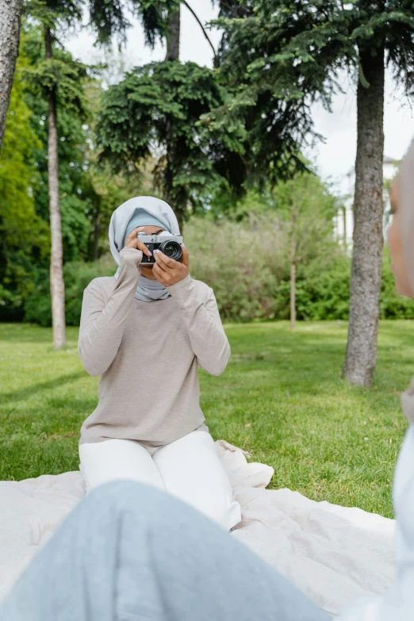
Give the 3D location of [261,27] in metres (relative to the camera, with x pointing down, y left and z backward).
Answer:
(-3.07, -0.59, -5.87)

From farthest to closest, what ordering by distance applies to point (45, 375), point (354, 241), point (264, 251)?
point (264, 251), point (45, 375), point (354, 241)

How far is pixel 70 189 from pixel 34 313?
6319 millimetres

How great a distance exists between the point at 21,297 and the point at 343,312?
1240cm

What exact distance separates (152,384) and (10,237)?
56.0 ft

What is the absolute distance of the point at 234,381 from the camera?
7.52 metres

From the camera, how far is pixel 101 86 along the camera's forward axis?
25109mm

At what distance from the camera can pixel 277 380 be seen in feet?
24.2

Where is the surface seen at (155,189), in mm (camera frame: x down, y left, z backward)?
(-2268, 962, -10195)

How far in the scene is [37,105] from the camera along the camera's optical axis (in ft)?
70.3

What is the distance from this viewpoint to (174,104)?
8.03m

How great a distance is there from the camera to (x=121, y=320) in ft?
8.21

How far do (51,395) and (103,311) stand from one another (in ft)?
14.3

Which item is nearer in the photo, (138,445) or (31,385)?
(138,445)

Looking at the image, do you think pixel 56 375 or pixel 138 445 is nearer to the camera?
pixel 138 445

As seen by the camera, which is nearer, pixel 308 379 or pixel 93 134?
pixel 308 379

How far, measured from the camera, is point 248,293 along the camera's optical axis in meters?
20.5

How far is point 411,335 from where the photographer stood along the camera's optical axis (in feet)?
44.7

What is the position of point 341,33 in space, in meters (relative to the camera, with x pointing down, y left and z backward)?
(-2.77, -1.34, -5.42)

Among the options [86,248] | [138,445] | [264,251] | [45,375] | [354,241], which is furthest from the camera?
[86,248]

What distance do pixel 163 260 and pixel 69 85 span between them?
31.6 feet

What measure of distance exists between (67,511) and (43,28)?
11216mm

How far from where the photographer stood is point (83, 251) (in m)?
28.9
